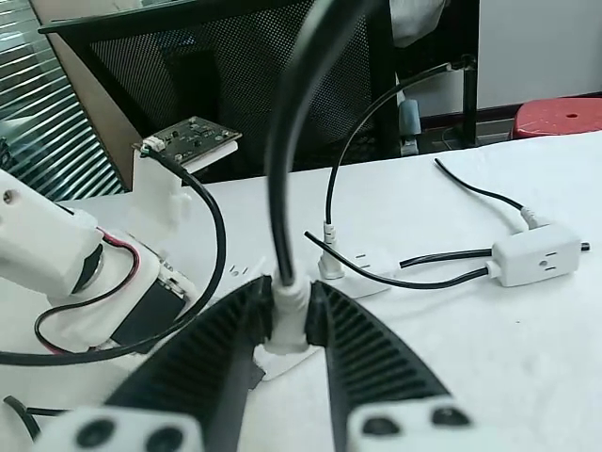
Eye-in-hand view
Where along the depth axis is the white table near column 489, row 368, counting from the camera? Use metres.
I'd say 0.239 m.

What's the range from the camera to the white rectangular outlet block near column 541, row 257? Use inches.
That's 10.8 in.

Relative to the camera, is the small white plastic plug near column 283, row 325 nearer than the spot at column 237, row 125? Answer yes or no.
yes

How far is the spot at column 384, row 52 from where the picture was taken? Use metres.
The spot at column 384, row 52 sits about 0.603 m away.

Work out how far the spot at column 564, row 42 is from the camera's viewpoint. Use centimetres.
Somewhere near 143.9 cm.

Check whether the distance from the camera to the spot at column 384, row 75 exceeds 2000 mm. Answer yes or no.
no

